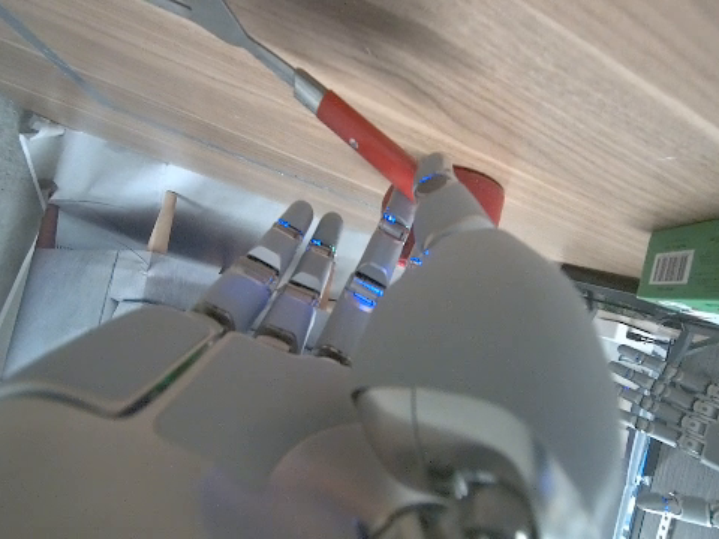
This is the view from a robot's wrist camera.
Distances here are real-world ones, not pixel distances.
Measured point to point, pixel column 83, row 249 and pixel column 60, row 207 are 74 millimeters apart.
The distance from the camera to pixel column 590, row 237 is 324 millimeters.
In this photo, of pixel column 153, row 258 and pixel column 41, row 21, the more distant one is pixel column 153, row 258.
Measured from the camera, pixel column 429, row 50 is 163 millimeters away.
